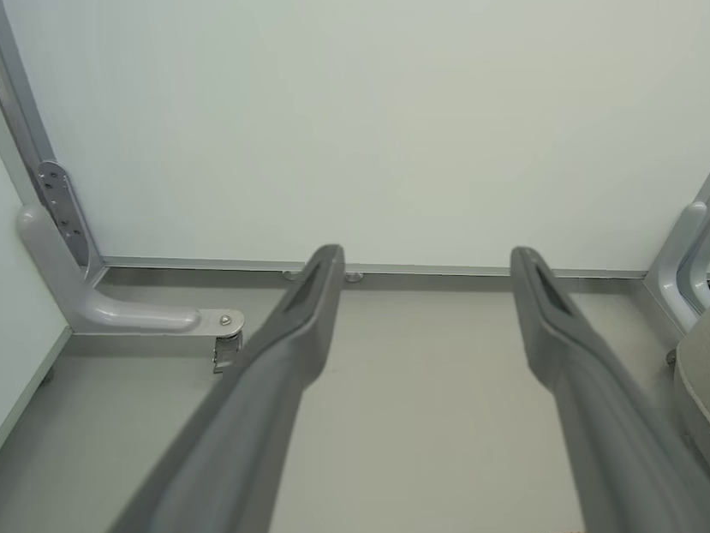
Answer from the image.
[request] Can you tell how far the surface at column 3, row 223 is from the camera?
A. 43.4cm
B. 95.0cm
[reply] A
[request] Tell me if the surface at column 515, row 193 is nearer to the camera than 82cm.
A. Yes
B. No
[reply] A
[request] Is the surface at column 287, row 52 nearer to the point the photo was taken from than the surface at column 110, row 200?
A. No
B. Yes
[reply] B
[request] checking depth order, the surface at column 225, row 245 or the surface at column 333, row 122 nearer the camera?
A. the surface at column 333, row 122
B. the surface at column 225, row 245
[reply] A
[request] How far away does the surface at column 158, row 380 sit from the point where this was shot?
A. 92.6cm
B. 59.1cm
C. 37.7cm
[reply] B
[request] If I drew a straight line from the surface at column 287, row 52 to the surface at column 225, row 245, how long would it be?
A. 11.5cm
B. 29.2cm
C. 7.2cm
D. 18.3cm
[reply] B
[request] how far between the surface at column 333, row 122 and the surface at column 515, row 193
A. 27.8cm
B. 13.7cm
[reply] A
